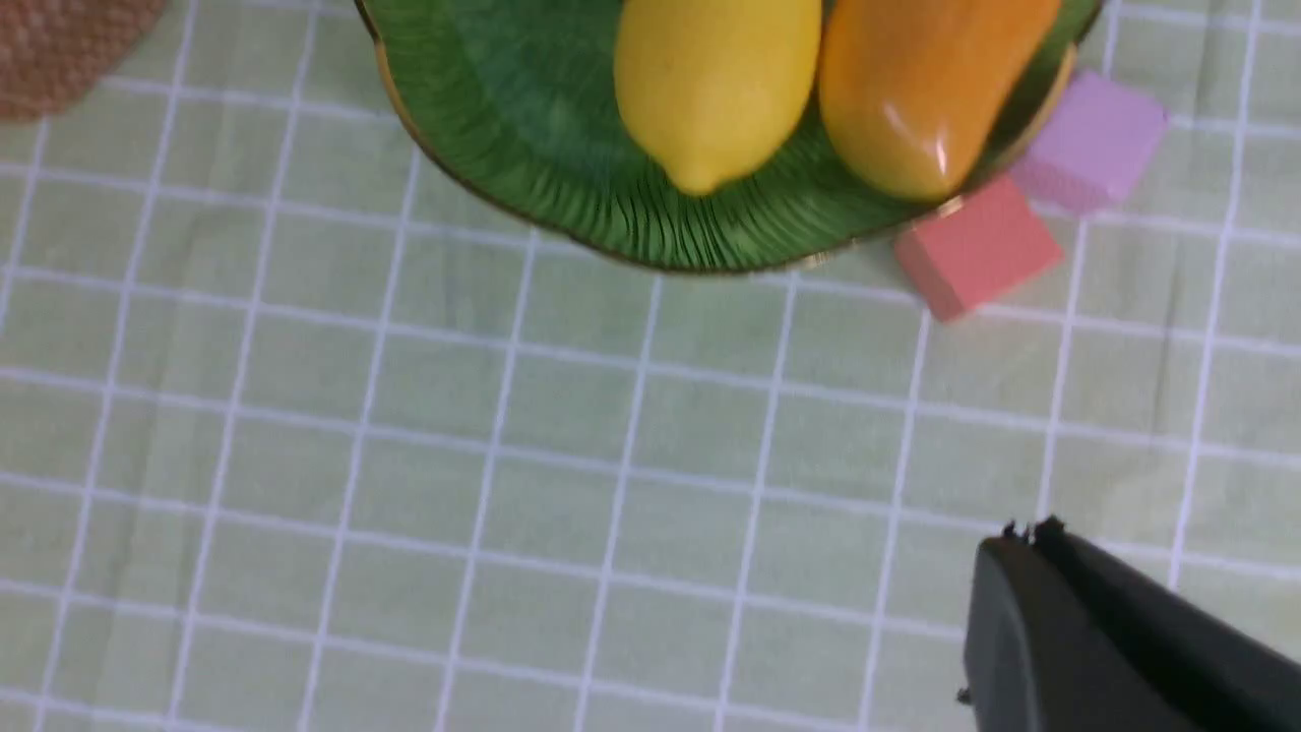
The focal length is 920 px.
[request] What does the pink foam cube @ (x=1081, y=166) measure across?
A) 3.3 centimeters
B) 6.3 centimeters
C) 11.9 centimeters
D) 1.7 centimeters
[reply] A) 3.3 centimeters
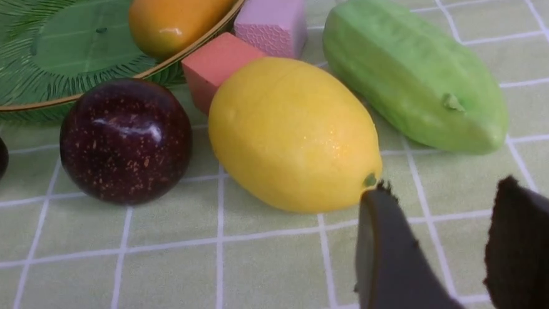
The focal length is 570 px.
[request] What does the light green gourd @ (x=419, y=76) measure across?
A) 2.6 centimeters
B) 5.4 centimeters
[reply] B) 5.4 centimeters
